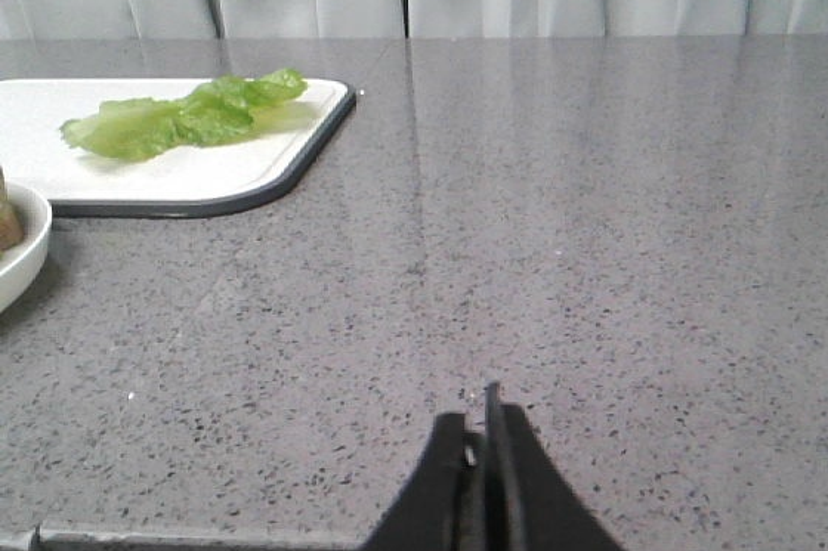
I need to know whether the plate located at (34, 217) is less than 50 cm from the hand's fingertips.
yes

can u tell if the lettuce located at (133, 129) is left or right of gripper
left

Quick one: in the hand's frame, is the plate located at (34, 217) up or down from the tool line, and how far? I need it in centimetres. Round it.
down: 3 cm

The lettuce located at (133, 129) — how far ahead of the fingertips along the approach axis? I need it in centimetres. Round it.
33 cm

